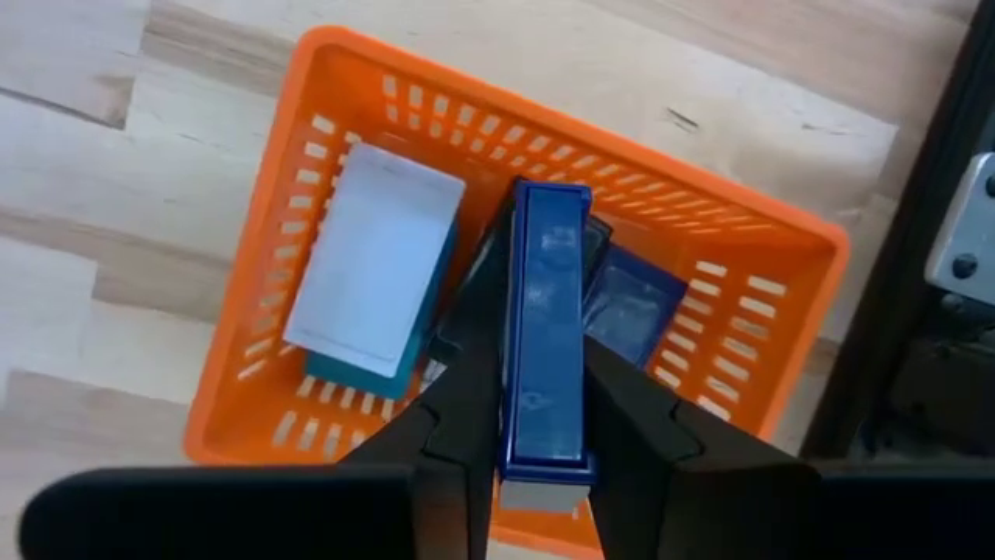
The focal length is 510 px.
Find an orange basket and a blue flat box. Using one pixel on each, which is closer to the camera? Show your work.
Orange basket: pixel (247, 319), depth ~ 13.0 cm
Blue flat box: pixel (546, 327), depth ~ 9.2 cm
Comparison: 9.2 < 13.0
Closer to the camera: blue flat box
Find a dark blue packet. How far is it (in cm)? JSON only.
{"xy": [639, 304], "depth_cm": 17.6}
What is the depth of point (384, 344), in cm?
15.1
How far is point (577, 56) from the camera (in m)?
0.180
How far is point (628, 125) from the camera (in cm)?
18.6
